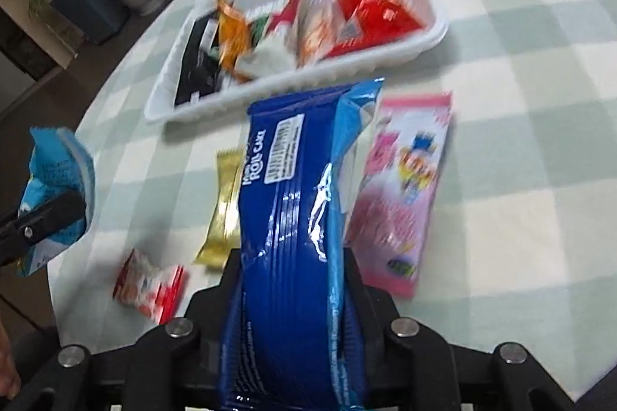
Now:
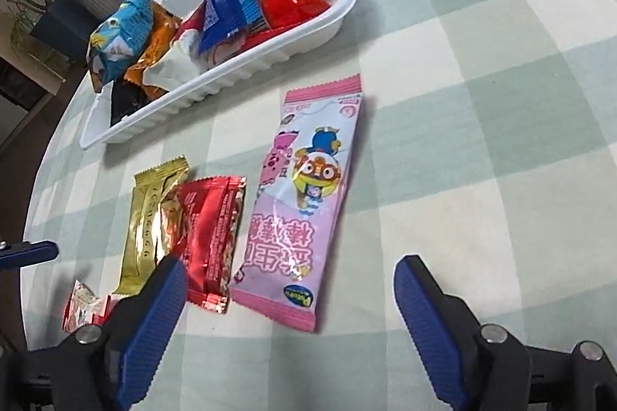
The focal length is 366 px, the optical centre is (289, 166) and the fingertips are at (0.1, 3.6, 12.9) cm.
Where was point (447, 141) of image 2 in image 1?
[515, 156]
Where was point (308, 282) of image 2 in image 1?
[409, 256]
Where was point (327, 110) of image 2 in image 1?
[424, 118]
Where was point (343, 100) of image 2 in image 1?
[437, 112]
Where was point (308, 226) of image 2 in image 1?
[410, 211]
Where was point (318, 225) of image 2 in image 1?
[418, 211]
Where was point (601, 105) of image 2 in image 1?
out of view
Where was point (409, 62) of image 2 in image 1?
[484, 89]
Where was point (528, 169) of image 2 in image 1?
[575, 184]
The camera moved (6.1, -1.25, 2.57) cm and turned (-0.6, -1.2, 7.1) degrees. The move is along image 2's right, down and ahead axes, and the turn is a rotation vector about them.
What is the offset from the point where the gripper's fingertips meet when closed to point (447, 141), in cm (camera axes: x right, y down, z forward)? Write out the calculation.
Match in image 1: (515, 156)
Lens distortion: too large to triangulate
Depth by eye ≈ 15.2 cm
Right of the camera ≈ 7.0 cm
Down from the camera ≈ -1.1 cm
Offset = (right, down, depth) - fingertips = (7.0, -1.1, 15.2) - (0.1, 3.6, 12.9) = (6.9, -4.7, 2.3) cm
Between the fingers? no
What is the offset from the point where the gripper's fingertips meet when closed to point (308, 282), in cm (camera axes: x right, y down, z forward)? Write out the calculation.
Match in image 1: (409, 256)
Lens distortion: too large to triangulate
Depth by eye ≈ 14.4 cm
Right of the camera = (x - centre x) * depth / focal length = (308 - 289) * 14.4 / 366 = 0.7 cm
Down from the camera = (y - centre y) * depth / focal length = (282 - 166) * 14.4 / 366 = 4.6 cm
Offset = (right, down, depth) - fingertips = (0.7, 4.6, 14.4) - (0.1, 3.6, 12.9) = (0.6, 1.0, 1.5) cm
Between the fingers? maybe
